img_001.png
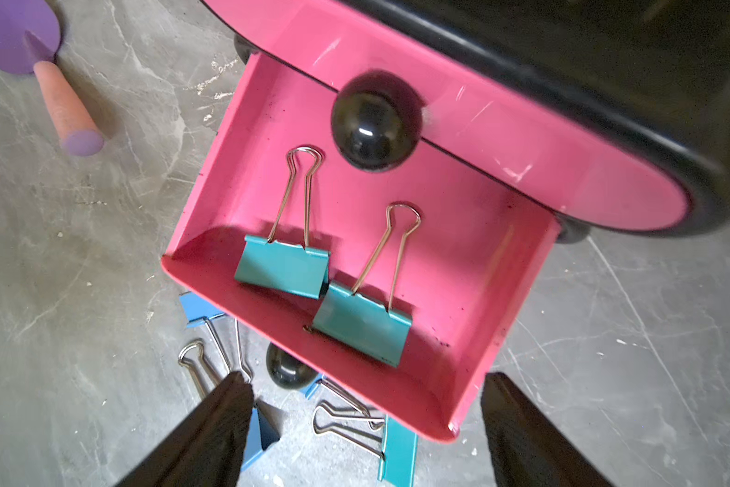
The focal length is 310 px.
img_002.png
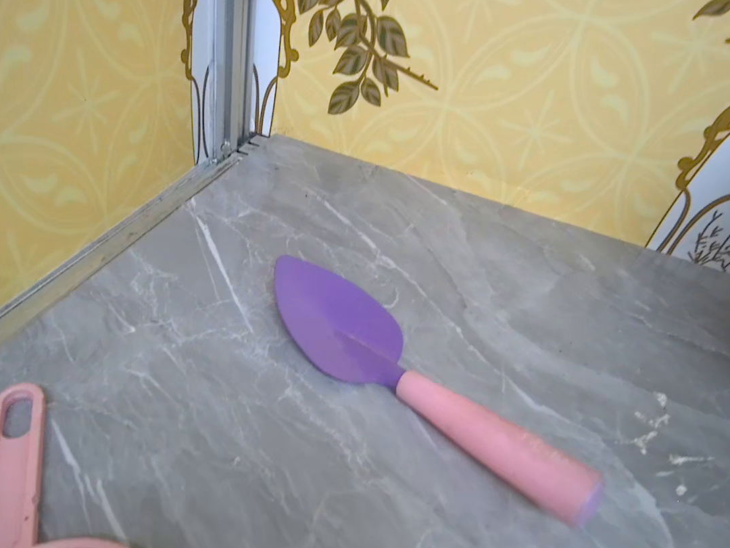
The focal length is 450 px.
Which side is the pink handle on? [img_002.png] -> Right
